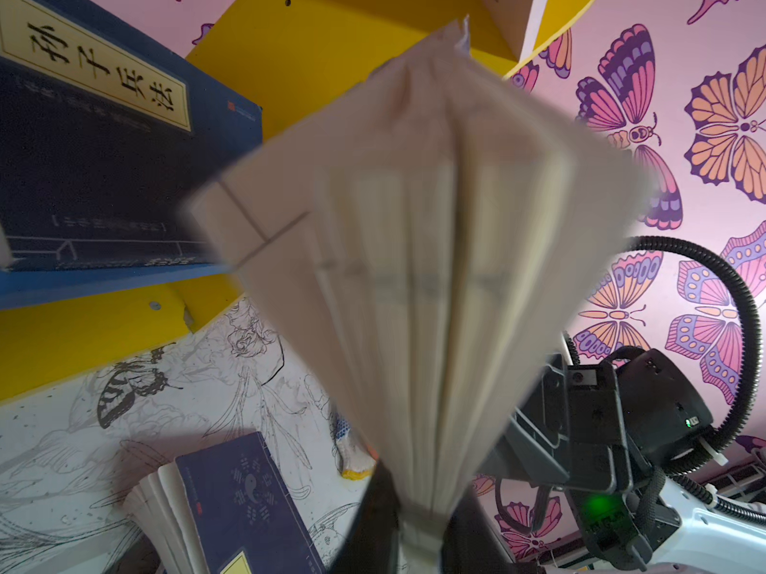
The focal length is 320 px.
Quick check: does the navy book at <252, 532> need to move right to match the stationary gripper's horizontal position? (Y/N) Y.
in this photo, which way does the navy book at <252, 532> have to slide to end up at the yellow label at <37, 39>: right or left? Left.
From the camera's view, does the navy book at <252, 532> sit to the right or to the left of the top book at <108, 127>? Right.
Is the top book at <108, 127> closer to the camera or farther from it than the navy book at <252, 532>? Closer.
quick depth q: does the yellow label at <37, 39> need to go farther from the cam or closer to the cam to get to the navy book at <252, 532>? Farther.
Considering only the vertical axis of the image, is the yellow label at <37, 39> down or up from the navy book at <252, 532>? Up.
